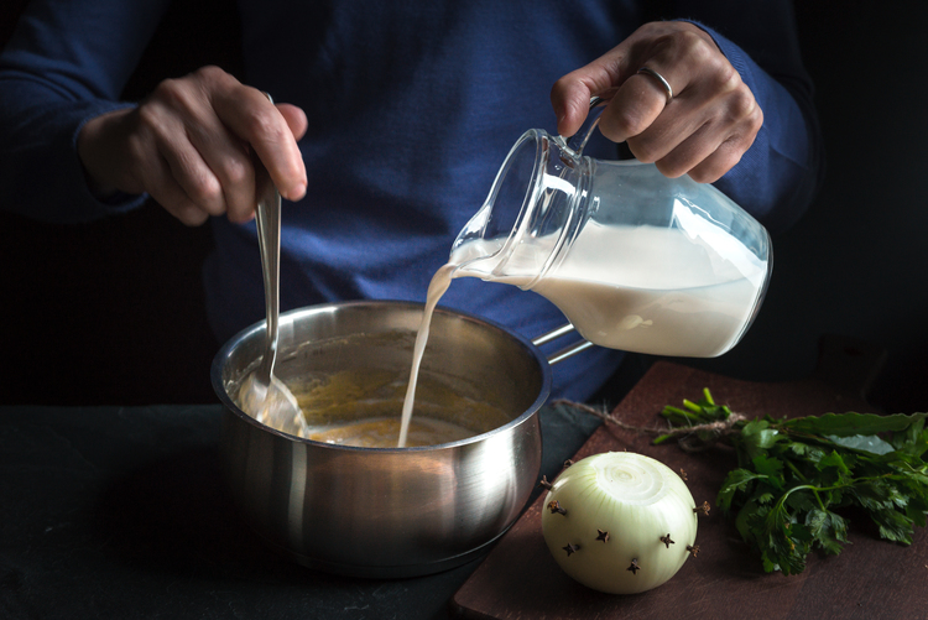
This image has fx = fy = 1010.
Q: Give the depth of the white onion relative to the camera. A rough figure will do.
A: Maybe 46 cm.
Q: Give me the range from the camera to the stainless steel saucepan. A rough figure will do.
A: Close to 44 cm.
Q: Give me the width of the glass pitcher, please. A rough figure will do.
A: That'd be about 9 cm.
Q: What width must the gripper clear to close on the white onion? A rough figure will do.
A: 7 cm, roughly.
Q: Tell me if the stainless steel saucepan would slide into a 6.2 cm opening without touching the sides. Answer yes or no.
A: no
